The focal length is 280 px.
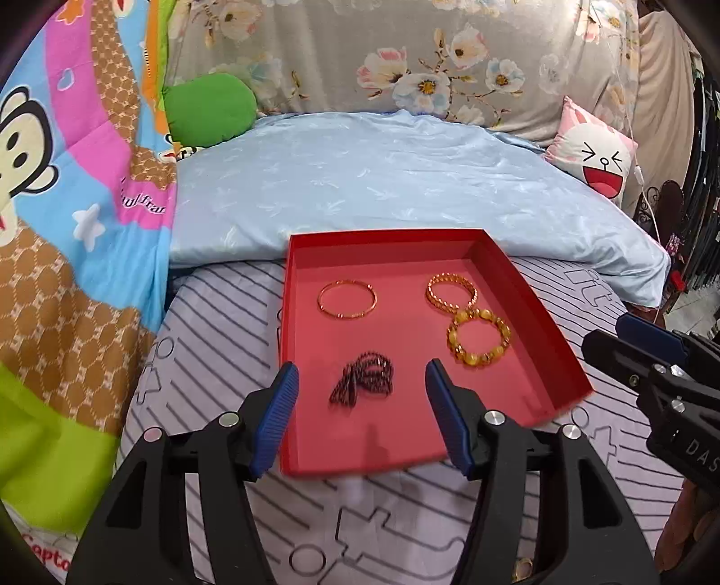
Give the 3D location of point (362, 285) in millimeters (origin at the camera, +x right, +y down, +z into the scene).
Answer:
(2, -8, 310)

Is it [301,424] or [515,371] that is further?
[515,371]

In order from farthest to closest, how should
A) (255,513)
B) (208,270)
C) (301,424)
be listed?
(208,270) → (301,424) → (255,513)

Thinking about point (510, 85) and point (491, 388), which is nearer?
point (491, 388)

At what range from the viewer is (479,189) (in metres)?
0.46

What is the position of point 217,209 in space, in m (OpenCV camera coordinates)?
(-0.207, -0.121, 0.352)

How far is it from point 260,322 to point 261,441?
216mm

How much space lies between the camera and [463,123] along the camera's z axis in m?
0.92

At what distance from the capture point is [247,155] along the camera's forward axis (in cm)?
55.7

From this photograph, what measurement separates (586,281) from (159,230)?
25.51 inches

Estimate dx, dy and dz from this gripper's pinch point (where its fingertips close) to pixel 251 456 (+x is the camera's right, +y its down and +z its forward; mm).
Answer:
(-28, 8, -71)

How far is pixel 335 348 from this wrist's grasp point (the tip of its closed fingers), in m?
0.12

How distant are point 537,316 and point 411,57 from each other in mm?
966

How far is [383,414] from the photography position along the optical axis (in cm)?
20.5

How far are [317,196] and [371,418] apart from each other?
316mm

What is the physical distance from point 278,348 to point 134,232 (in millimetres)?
281

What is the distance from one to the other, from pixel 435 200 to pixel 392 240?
0.15 metres

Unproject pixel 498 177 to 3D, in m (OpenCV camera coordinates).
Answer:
(0.318, -0.265, 0.540)

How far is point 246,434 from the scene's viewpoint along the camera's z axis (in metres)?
0.07

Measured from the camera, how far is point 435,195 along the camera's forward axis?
1.381ft

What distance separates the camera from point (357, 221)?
346 millimetres

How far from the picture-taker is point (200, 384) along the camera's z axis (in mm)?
211

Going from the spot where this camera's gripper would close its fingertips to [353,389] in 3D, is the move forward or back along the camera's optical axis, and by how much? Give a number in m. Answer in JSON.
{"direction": "forward", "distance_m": 0.085}

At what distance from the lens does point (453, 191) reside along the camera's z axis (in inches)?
17.27

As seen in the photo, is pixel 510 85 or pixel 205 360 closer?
pixel 205 360

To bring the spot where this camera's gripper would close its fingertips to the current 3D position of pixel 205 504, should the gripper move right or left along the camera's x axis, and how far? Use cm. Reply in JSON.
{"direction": "left", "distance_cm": 3.2}

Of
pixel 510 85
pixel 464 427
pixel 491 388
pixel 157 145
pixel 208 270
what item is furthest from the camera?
pixel 510 85
